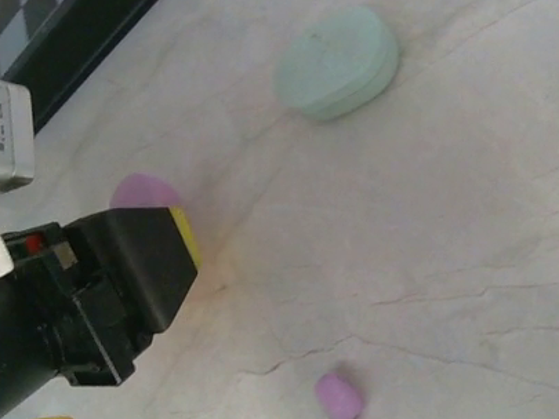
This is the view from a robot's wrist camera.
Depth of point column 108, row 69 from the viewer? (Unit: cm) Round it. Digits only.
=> 41
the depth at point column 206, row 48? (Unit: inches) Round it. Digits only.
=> 14
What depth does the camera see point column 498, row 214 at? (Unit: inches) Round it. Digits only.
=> 8
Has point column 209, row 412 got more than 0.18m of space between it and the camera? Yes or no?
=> yes
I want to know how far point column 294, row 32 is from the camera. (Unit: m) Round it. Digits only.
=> 0.30
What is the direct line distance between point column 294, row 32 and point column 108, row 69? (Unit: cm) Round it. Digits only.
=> 17
